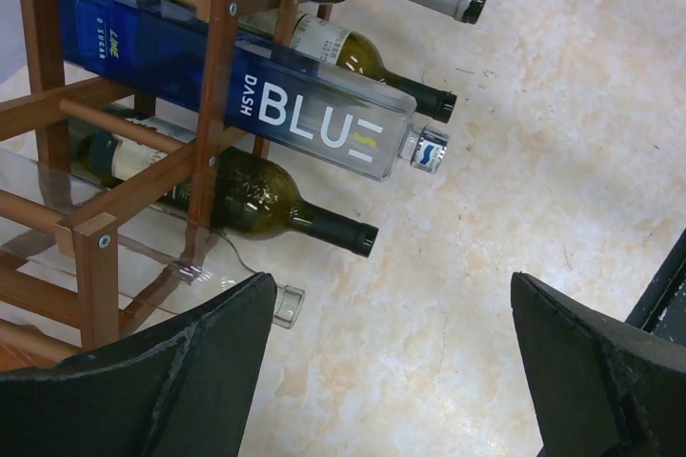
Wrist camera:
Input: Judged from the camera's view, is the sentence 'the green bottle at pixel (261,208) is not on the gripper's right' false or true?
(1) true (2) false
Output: 1
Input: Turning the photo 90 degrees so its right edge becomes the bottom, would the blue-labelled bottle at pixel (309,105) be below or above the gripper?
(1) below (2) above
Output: 2
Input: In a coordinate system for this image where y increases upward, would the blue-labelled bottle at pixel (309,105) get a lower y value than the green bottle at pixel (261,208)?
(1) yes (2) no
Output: 2
